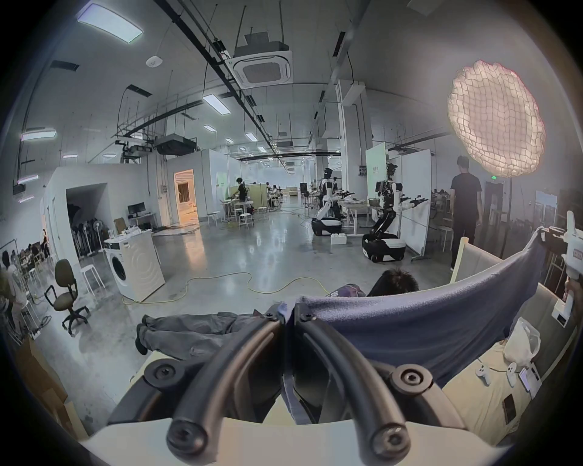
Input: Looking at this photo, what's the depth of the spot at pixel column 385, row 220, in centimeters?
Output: The spot at pixel column 385, row 220 has a depth from the camera of 240.6 centimeters.
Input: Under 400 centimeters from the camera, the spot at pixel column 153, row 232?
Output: no
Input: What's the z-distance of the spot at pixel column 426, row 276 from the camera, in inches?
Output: The z-distance from the camera to the spot at pixel column 426, row 276 is 74.7 inches.
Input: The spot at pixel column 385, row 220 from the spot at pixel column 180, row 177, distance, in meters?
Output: The distance from the spot at pixel column 385, row 220 to the spot at pixel column 180, row 177 is 7.299 meters.
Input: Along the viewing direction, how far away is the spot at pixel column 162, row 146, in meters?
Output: The spot at pixel column 162, row 146 lies at roughly 4.462 meters from the camera.
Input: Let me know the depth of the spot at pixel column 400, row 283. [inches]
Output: In this image, the depth of the spot at pixel column 400, row 283 is roughly 22.2 inches.
